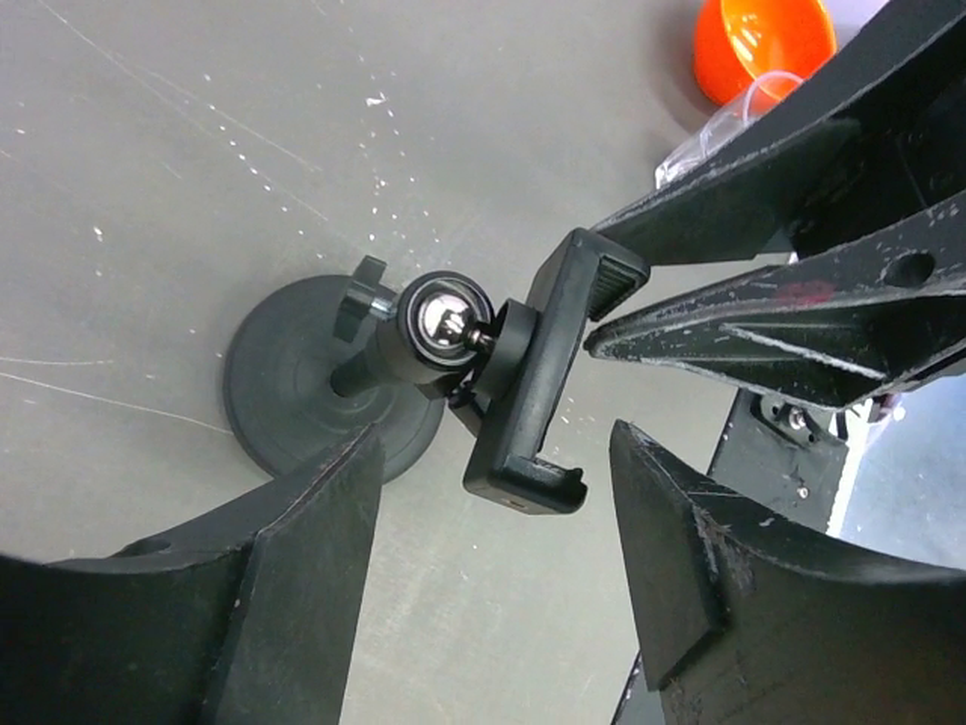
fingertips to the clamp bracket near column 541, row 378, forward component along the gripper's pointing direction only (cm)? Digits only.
0.5

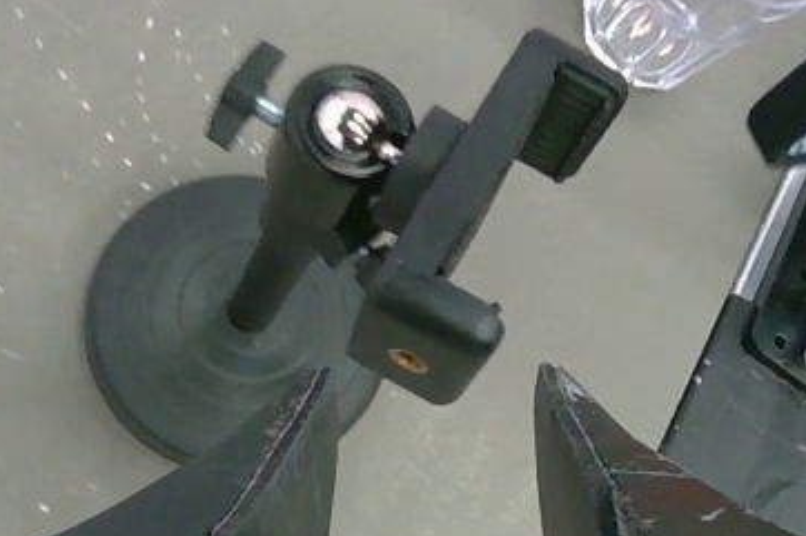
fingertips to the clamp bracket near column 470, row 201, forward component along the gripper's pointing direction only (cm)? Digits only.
2.9

